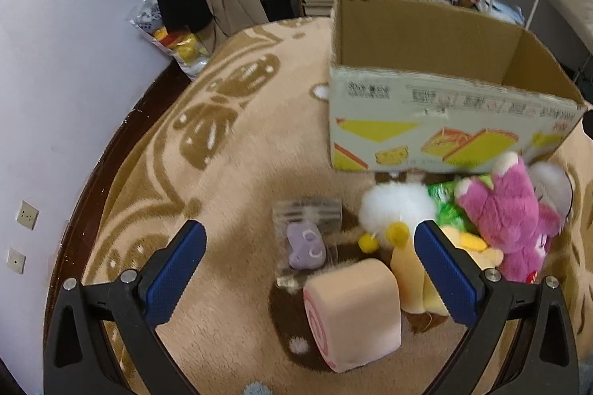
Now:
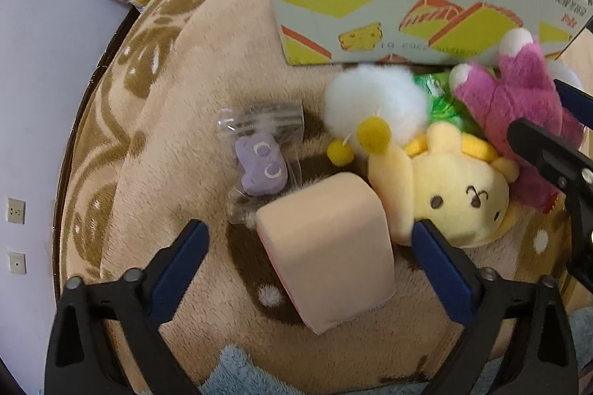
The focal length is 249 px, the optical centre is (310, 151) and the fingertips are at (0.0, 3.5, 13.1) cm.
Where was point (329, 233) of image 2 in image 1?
[360, 300]
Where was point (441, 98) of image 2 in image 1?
[448, 203]
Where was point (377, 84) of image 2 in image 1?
[401, 197]
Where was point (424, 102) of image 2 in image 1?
[433, 210]
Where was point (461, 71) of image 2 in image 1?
[463, 185]
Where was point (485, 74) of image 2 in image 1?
[481, 187]
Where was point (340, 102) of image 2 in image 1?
[372, 207]
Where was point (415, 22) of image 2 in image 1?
[434, 145]
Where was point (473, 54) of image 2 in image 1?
[477, 164]
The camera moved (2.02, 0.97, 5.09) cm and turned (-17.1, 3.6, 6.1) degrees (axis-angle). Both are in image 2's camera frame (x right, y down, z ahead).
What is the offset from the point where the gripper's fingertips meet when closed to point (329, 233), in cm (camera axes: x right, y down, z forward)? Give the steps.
In image 1: (360, 300)
Lens distortion: too large to triangulate
Depth by eye ≈ 9.3 cm
Right of the camera = (x − centre x) × depth / focal length = (329 − 310) × 9.3 / 249 = 0.7 cm
Down from the camera = (y − centre y) × depth / focal length = (233 − 151) × 9.3 / 249 = 3.1 cm
Offset = (right, down, depth) − fingertips = (0.7, 3.1, 9.3) − (0.0, 3.5, 13.1) = (0.7, -0.4, -3.8) cm
Would the fingertips close on that exact spot? maybe
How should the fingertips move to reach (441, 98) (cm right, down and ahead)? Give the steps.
In image 1: (448, 203)
Lens distortion: too large to triangulate
Depth by eye ≈ 13.8 cm
Right of the camera ≈ 8.3 cm
Down from the camera ≈ -3.3 cm
Offset = (right, down, depth) − fingertips = (8.3, -3.3, 13.8) − (0.0, 3.5, 13.1) = (8.3, -6.8, 0.7) cm
Would the fingertips close on that exact spot? no
